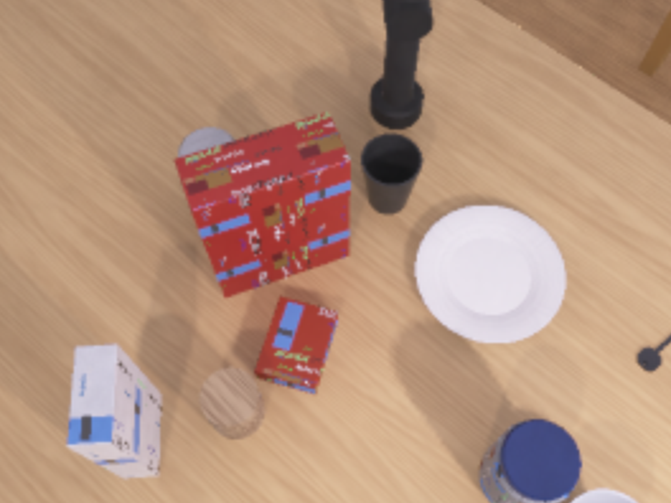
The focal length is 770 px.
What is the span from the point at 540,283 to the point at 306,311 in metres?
0.273

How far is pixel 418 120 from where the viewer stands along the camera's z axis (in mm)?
993

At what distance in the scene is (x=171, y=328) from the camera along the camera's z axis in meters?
0.880

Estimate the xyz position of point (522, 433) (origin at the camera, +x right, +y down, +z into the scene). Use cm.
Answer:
(17.3, 16.8, 70.8)

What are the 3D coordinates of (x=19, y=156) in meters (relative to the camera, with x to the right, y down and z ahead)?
(-0.395, -0.119, 0.976)

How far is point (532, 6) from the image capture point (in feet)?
7.404

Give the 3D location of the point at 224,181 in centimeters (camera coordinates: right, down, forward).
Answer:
(-10.1, -6.4, 70.7)

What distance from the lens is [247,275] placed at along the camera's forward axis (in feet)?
2.821

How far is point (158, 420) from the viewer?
82.8 cm

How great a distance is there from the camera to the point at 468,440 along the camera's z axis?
82.4 centimetres

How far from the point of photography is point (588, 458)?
2.673 ft

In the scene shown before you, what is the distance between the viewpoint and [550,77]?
1.020 metres

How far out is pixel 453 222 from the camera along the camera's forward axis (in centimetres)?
91.7
